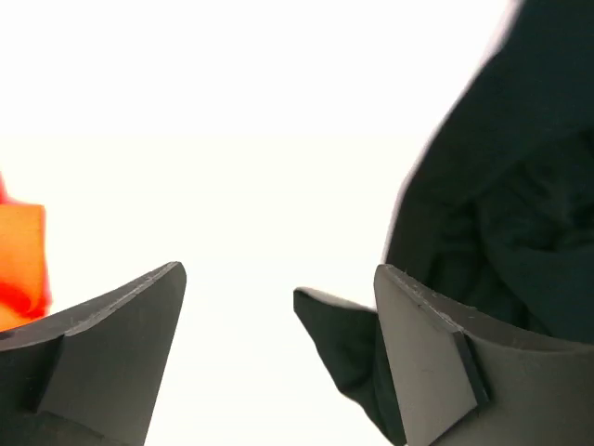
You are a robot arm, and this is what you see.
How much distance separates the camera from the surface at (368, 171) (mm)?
300 mm.

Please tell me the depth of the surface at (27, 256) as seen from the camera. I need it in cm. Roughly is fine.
34 cm.

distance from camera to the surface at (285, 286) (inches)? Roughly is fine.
13 in.

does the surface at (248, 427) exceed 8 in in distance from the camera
Yes.

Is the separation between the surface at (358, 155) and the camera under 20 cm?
No.

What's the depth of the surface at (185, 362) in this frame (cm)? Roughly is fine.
36 cm.

